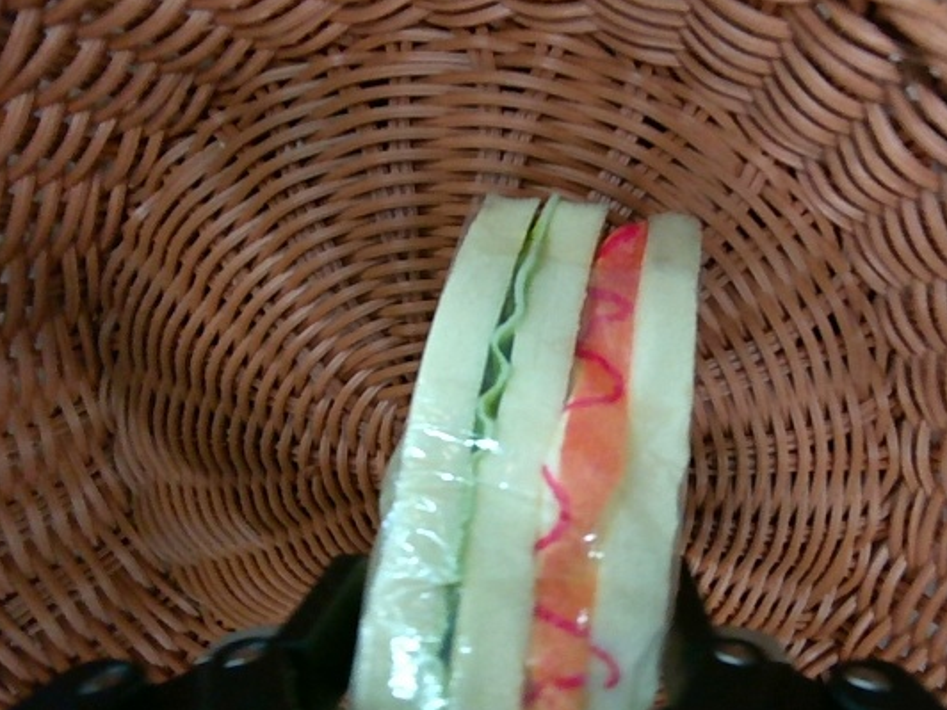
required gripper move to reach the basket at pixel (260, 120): Left 6 cm; up 11 cm; forward 2 cm.
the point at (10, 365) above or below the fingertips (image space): Above.
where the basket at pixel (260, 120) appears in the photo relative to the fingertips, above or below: Above.
